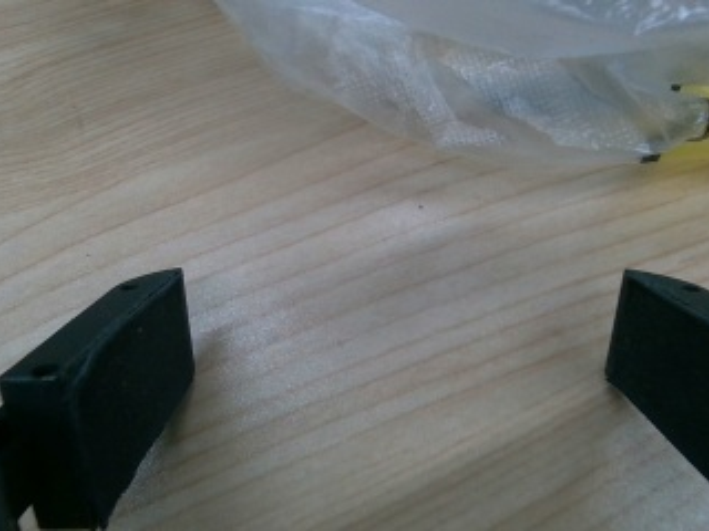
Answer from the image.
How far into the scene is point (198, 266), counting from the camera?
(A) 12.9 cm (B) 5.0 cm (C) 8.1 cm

(A)

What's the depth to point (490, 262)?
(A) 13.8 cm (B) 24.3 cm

(A)

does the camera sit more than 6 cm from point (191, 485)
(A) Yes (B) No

(A)

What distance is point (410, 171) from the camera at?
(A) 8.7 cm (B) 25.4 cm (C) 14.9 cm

(C)

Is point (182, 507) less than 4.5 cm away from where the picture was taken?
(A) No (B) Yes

(A)

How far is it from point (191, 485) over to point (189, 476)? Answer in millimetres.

3 mm

